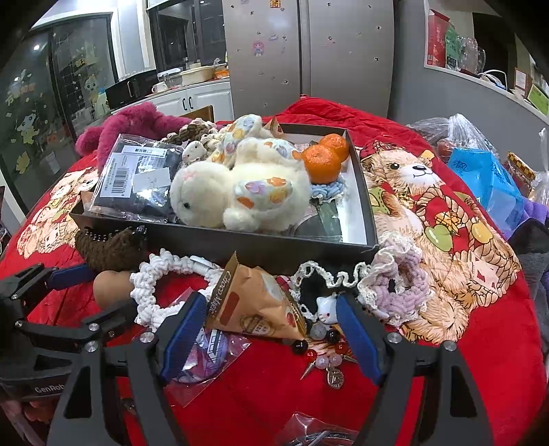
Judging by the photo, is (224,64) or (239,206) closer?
(239,206)

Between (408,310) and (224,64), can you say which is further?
(224,64)

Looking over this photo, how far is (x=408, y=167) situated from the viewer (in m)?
0.209

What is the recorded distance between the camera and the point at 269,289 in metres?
0.103

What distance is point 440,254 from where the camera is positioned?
0.145 m

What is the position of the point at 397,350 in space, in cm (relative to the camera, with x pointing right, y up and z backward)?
(4.8, -4.3, -6.0)

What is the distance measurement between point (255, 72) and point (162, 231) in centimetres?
112.7

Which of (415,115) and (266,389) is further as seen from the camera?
(415,115)

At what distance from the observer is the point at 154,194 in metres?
0.152

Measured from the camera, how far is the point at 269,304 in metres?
0.100

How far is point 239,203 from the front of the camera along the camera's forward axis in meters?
0.120

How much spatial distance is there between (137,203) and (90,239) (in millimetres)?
68

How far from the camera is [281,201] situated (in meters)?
0.118

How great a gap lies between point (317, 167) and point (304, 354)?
0.480 feet

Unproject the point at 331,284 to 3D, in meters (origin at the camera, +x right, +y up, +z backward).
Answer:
(0.033, -0.026, -0.109)

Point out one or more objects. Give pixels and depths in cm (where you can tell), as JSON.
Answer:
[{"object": "lilac lace scrunchie", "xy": [398, 285]}, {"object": "tan gourd", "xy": [110, 281], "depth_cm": 11.8}, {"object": "orange Choco snack pack", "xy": [254, 302], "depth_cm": 10.0}, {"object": "black tray", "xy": [268, 249], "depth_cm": 12.6}, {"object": "white woven ring", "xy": [151, 284]}, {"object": "cat charm", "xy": [326, 305], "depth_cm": 11.4}]

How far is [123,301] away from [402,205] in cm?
26.7

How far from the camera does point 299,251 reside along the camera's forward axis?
0.122 metres
